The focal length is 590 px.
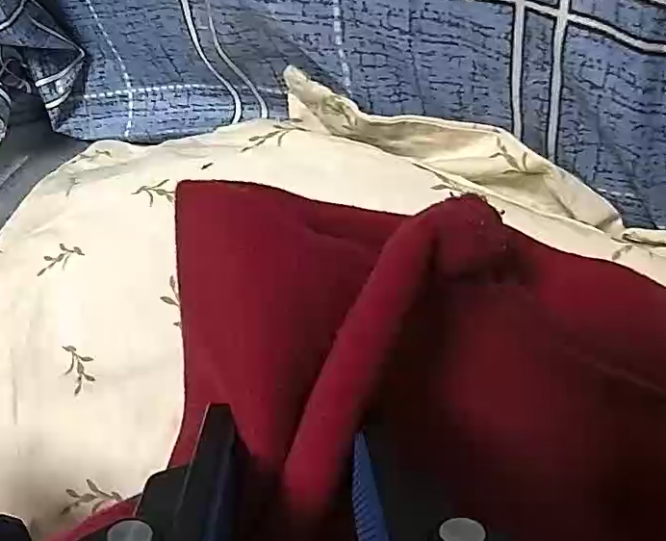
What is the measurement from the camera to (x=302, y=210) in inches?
5.99

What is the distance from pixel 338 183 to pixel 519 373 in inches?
3.96

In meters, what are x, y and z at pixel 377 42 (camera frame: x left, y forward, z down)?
(-0.017, 0.199, -0.080)

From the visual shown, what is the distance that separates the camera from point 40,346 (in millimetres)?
202

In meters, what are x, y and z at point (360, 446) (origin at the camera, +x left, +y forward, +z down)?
(-0.005, 0.101, 0.031)

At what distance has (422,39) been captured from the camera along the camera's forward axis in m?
0.191

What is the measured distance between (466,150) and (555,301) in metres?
0.080

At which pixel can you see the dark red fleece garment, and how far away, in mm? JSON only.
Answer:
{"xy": [613, 380], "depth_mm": 128}

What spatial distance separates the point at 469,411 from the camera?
121mm

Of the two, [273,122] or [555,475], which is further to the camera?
[273,122]

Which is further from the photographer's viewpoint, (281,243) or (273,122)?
(273,122)

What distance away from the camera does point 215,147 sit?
0.748 ft

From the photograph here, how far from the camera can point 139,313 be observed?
196mm

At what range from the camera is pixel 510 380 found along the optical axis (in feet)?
0.412

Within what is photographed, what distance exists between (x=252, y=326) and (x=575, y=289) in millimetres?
86

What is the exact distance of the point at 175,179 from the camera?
0.724ft

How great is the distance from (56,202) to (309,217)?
155 millimetres

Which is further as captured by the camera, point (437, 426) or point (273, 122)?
point (273, 122)
